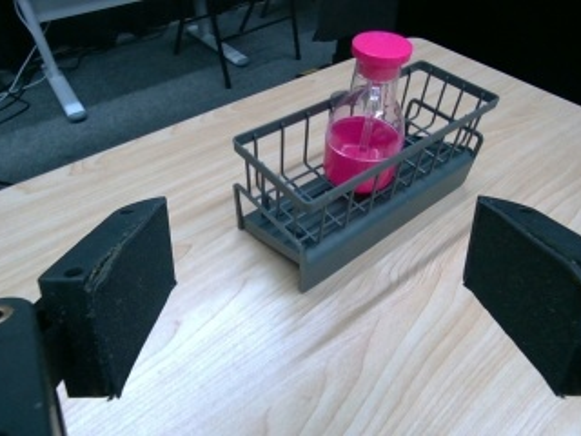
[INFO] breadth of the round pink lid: 4 cm
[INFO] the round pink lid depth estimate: 27 cm
